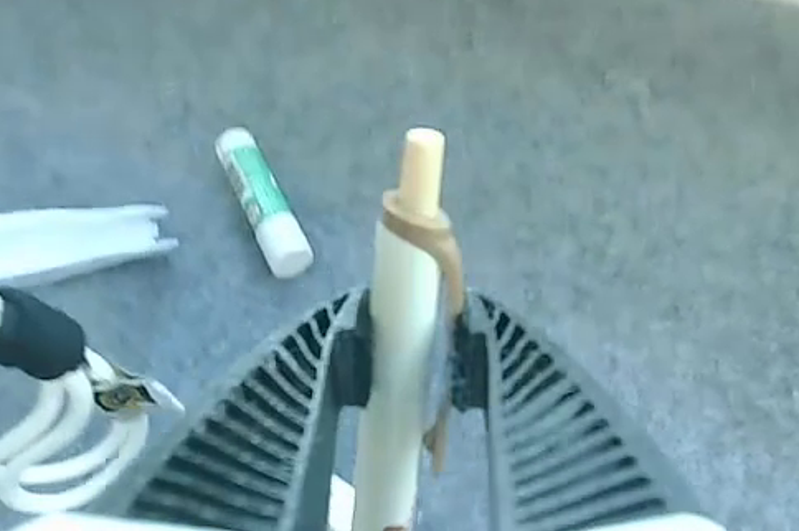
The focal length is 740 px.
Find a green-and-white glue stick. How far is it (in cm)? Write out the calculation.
Position in the image: (283, 243)
Edge pixels: (245, 211), (282, 192)
Apparent span = √((282 - 245)² + (211 - 192)²) = 42 px
True span ≈ 1.9 cm
Depth = focal length · true span / apparent span = 740 · 1.9 / 42 = 33.5 cm
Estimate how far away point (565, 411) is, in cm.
9.7
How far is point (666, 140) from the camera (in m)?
0.382
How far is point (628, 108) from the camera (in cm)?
39.7
